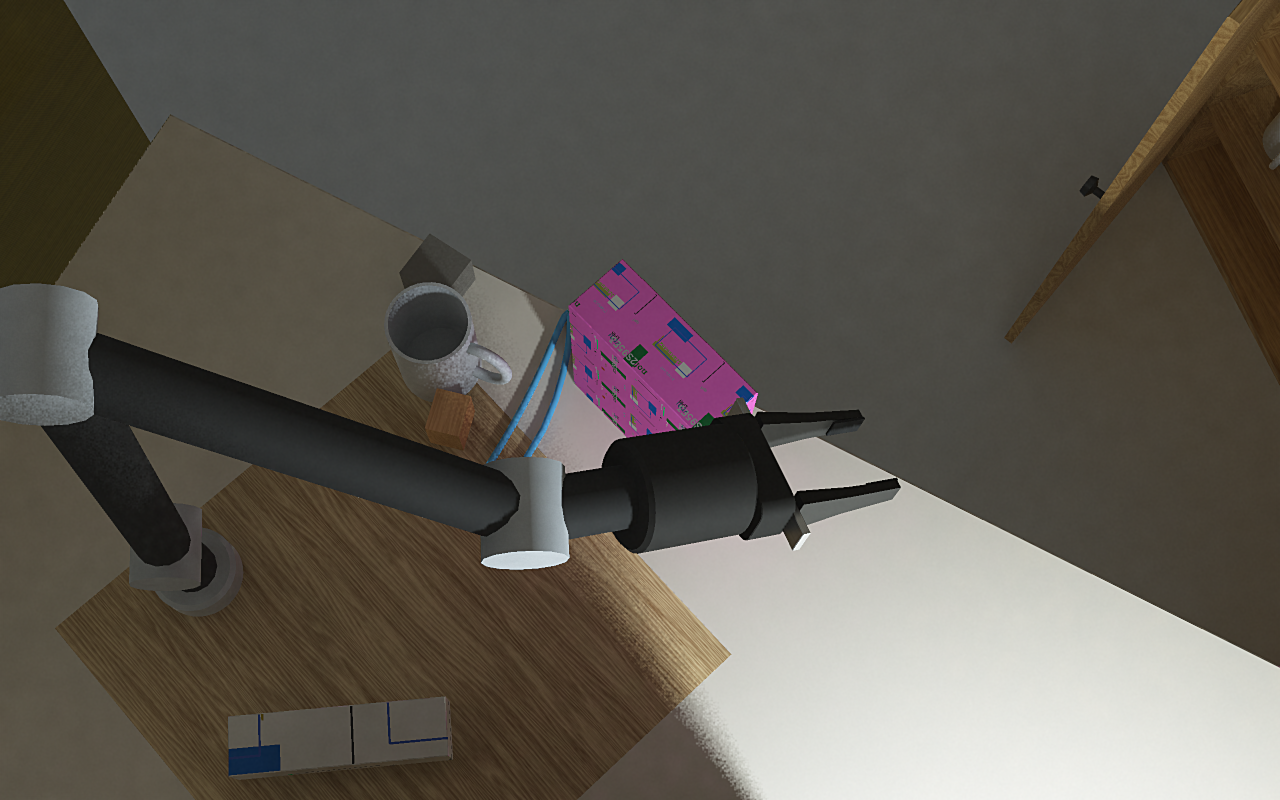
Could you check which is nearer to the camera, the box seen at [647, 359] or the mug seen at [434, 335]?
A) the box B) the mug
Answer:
A) the box
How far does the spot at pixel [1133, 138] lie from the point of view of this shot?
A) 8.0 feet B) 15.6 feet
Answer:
A) 8.0 feet
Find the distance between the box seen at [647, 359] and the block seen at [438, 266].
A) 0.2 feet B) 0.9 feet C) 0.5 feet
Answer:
B) 0.9 feet
